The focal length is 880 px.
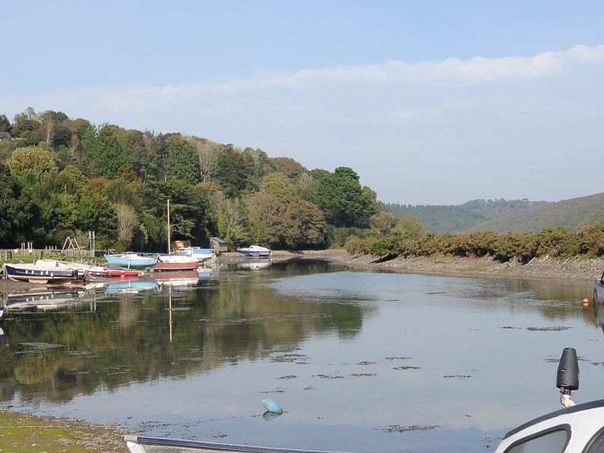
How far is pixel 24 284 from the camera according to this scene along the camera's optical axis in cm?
6729

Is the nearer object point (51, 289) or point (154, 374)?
point (154, 374)

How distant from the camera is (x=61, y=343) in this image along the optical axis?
35.7 m

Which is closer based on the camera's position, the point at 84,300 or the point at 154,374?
the point at 154,374

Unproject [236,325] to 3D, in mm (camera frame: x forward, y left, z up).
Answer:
(42775, 3175, -4830)

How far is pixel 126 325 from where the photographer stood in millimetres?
42473

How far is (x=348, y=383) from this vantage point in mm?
26439

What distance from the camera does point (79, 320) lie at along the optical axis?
4508cm

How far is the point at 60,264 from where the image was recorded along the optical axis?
71200 mm

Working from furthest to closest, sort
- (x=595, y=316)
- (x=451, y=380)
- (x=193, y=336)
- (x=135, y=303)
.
(x=135, y=303), (x=595, y=316), (x=193, y=336), (x=451, y=380)

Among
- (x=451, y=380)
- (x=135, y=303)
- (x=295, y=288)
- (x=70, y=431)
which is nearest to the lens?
(x=70, y=431)

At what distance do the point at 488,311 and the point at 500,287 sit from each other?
2193cm

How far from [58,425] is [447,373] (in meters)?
13.3

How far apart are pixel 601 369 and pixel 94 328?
23137 millimetres

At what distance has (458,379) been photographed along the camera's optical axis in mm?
26952

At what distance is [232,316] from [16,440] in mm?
30872

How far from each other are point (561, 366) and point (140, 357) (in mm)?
24472

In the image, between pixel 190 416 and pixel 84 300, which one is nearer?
pixel 190 416

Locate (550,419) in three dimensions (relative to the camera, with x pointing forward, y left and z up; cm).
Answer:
(517, -144, -112)

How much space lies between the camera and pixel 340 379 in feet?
89.4

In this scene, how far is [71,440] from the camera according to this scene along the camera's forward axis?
56.3 feet

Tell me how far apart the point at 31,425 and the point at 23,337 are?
19.6 metres

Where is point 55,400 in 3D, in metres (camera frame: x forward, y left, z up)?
(23.58, 6.63, -4.67)
